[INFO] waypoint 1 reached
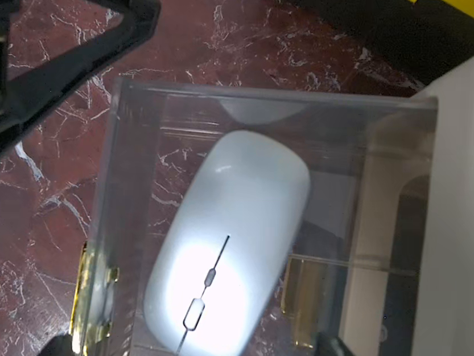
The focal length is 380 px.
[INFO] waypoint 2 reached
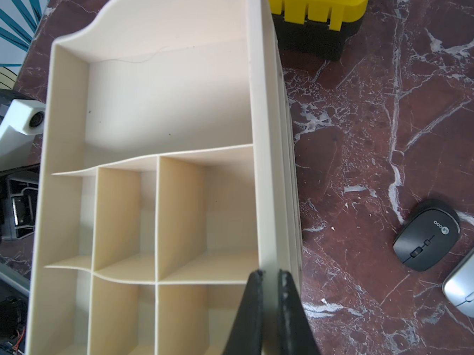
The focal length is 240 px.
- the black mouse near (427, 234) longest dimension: 3.9 inches
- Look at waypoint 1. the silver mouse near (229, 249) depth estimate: 7.2 inches
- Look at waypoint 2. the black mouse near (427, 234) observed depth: 12.8 inches
